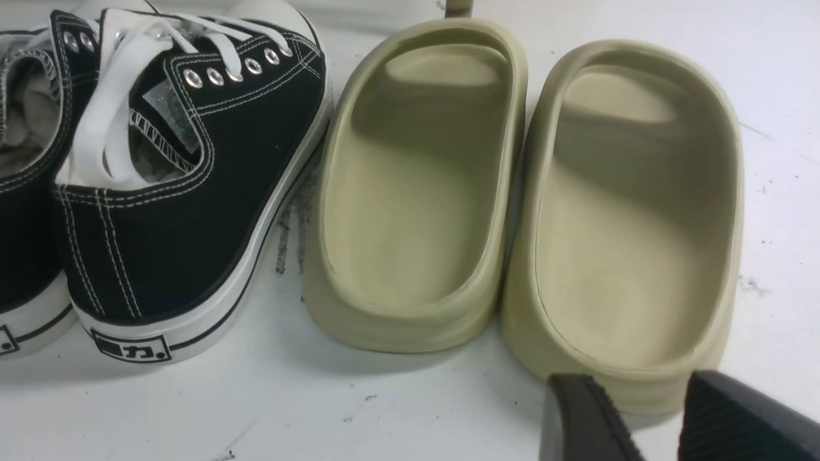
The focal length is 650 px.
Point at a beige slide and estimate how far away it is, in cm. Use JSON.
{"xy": [631, 214], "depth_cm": 35.5}
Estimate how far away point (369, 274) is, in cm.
33.9
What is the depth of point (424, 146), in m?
0.39
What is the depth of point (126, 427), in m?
0.32
